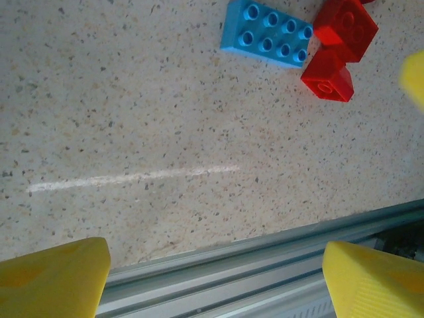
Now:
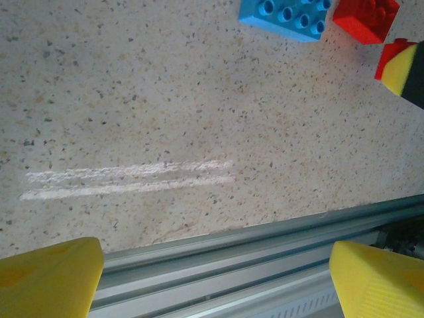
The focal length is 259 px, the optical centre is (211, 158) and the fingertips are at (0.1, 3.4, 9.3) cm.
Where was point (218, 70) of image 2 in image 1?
[195, 91]
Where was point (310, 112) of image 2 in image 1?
[295, 126]
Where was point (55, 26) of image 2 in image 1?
[26, 62]
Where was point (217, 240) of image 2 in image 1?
[205, 255]
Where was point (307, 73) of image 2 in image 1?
[289, 88]
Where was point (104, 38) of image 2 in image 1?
[76, 69]
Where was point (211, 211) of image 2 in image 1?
[196, 228]
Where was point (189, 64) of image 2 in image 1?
[165, 88]
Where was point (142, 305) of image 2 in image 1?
out of view
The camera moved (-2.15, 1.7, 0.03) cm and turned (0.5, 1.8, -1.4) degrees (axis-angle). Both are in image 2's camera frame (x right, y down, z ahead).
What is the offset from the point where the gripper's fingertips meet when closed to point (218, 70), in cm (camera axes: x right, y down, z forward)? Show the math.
In image 1: (195, 91)
Lens distortion: small
Without the rotation = (195, 91) rotated by (-0.5, -1.8, 1.4) degrees = (188, 93)
Parallax in x = 188 - 218 = -30 px
Pixels from centre = 188 - 211 = -23 px
Depth = (focal length * move right - pixels from centre * move ahead) / parallax = (259 * (-2.15) - (-23) * 0.03) / (-30) = (-556.85 - (-0.69)) / (-30) = -556.16 / (-30) = 18.5 cm
Right of the camera = (x - centre x) * depth / focal length = (218 - 211) * 18.5 / 259 = 0.5 cm
Down from the camera = (y - centre y) * depth / focal length = (70 - 158) * 18.5 / 259 = -6.3 cm
From the fingertips = (right, down, depth) - fingertips = (0.5, -6.3, 18.5) - (0.1, 3.4, 9.3) = (0.4, -9.7, 9.2) cm
Is that point where the fingertips would close? no
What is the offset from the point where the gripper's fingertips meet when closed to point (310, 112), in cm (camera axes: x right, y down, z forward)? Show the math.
In image 1: (295, 126)
Lens distortion: small
Without the rotation = (295, 126) rotated by (-0.5, -1.8, 1.4) degrees = (287, 131)
Parallax in x = 287 - 310 = -23 px
Pixels from centre = 287 - 211 = 76 px
Depth = (focal length * move right - pixels from centre * move ahead) / parallax = (259 * (-2.15) - 76 * 0.03) / (-23) = (-556.85 - 2.28) / (-23) = -559.13 / (-23) = 24.3 cm
Right of the camera = (x - centre x) * depth / focal length = (310 - 211) * 24.3 / 259 = 9.3 cm
Down from the camera = (y - centre y) * depth / focal length = (112 - 158) * 24.3 / 259 = -4.3 cm
From the fingertips = (right, down, depth) - fingertips = (9.3, -4.3, 24.3) - (0.1, 3.4, 9.3) = (9.2, -7.7, 15.0) cm
Is that point where the fingertips would close? no
